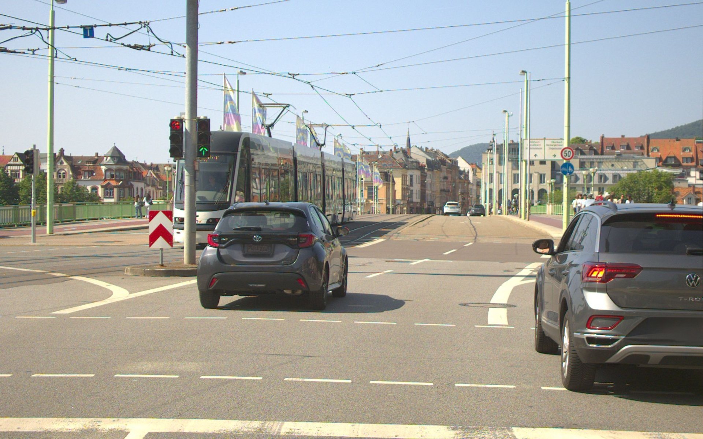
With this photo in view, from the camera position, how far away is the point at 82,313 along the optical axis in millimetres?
16624

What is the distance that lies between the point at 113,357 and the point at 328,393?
2876mm

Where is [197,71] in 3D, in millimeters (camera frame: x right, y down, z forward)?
(-3155, -2951, 26023)

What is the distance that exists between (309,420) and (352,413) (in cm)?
40

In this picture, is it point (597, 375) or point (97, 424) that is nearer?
point (97, 424)

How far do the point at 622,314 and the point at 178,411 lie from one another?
335 cm

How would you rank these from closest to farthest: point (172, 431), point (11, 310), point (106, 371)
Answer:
point (172, 431)
point (106, 371)
point (11, 310)

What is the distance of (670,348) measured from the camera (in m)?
9.30

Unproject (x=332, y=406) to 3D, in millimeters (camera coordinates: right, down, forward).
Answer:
(-125, 1414, 9293)

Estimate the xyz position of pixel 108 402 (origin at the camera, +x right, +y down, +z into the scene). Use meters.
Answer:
(-1.79, 1.39, 9.34)

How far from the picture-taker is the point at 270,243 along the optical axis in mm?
16252

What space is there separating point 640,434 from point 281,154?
34.0 m

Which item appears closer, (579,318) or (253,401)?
(253,401)

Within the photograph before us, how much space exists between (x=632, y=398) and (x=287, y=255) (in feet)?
23.0

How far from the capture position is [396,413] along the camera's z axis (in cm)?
900

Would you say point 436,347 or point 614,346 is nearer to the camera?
point 614,346

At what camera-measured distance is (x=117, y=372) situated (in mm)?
10937

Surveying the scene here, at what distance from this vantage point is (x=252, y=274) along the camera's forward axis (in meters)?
16.3

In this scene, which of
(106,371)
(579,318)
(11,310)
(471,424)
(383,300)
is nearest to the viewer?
(471,424)

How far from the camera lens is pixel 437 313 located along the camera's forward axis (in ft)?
56.6

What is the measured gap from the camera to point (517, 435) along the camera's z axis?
27.4ft

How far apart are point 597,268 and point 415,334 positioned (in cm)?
499

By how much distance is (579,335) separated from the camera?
33.1 ft
